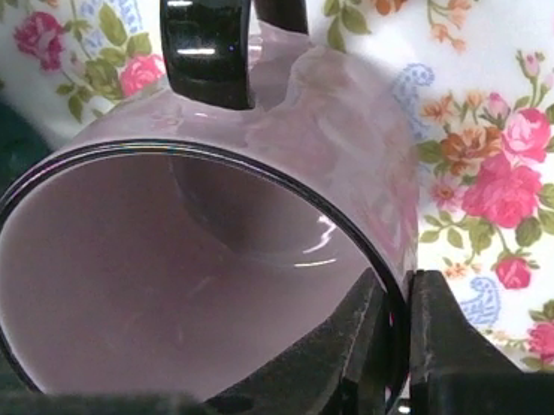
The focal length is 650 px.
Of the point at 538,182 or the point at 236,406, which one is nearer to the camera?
the point at 236,406

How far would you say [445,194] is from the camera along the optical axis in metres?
0.20

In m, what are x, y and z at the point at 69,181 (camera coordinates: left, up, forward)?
(0.042, 0.006, 0.150)

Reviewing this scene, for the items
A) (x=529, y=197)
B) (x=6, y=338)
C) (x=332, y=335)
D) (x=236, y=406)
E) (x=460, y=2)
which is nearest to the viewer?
(x=236, y=406)

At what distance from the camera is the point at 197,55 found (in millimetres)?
123

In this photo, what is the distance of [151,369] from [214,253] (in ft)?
0.13

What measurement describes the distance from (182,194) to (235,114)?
0.06 m

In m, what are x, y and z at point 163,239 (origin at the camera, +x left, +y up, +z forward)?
(0.029, -0.009, 0.185)

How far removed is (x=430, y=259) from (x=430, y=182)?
30 millimetres

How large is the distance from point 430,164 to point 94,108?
115 mm

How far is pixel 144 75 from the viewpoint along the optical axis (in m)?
0.22

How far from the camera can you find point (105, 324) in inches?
6.64

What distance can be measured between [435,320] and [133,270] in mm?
96

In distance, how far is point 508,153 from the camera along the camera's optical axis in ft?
0.62

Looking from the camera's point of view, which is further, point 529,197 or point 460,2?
point 529,197

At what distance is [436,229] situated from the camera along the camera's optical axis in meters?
0.21

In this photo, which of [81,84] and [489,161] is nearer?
[489,161]

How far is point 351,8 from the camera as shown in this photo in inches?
7.32

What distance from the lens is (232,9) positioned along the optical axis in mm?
118

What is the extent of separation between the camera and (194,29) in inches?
4.76

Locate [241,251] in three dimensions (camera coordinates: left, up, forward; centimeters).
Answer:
(0.9, -1.3, 19.7)

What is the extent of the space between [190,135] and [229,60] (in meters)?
0.01

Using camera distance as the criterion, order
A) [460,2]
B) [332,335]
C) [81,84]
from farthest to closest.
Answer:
[81,84] > [460,2] > [332,335]
